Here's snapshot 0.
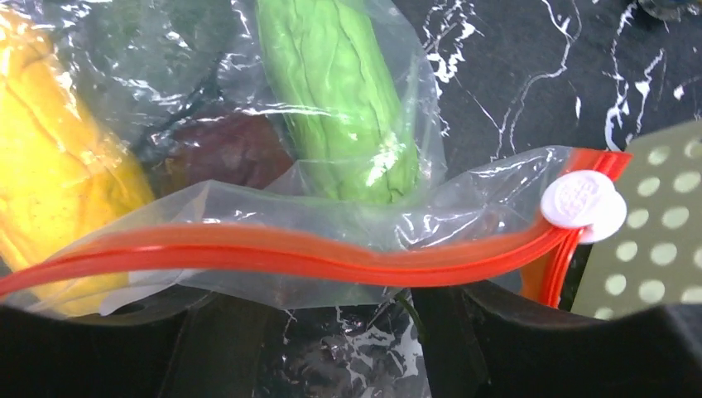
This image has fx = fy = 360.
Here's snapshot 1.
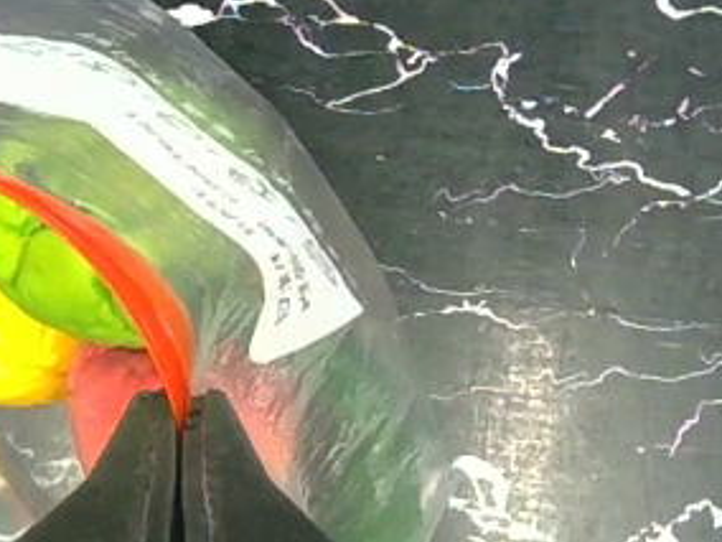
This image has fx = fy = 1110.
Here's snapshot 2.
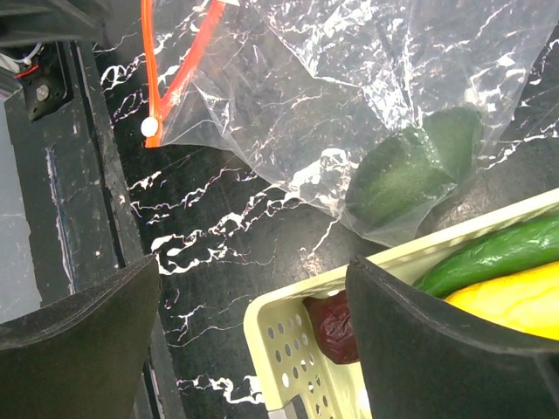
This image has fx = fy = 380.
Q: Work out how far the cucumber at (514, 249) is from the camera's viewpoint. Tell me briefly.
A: Somewhere near 232 mm.
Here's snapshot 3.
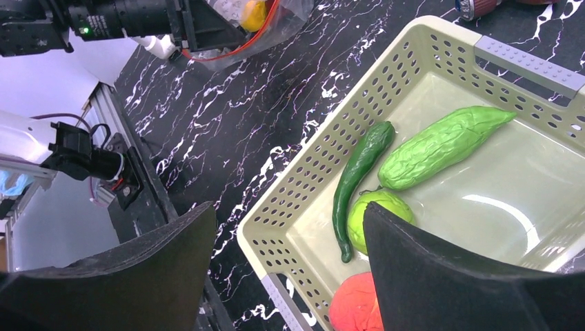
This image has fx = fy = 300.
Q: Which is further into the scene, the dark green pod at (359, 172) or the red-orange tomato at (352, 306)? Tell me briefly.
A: the dark green pod
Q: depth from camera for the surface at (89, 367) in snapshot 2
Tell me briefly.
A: 83 mm.
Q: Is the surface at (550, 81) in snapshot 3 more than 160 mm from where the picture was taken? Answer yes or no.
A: Yes.
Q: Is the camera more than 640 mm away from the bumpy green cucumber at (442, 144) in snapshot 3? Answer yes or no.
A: No.
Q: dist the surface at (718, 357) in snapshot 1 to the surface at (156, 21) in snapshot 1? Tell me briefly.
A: Somewhere around 226 mm.
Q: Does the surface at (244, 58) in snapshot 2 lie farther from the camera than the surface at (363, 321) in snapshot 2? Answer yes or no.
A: Yes.
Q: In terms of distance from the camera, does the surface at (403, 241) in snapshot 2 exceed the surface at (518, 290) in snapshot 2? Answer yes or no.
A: Yes.
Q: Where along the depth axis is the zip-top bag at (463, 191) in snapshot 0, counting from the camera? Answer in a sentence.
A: It's 158 mm away.
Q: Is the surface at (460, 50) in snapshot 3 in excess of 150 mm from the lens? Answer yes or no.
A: Yes.
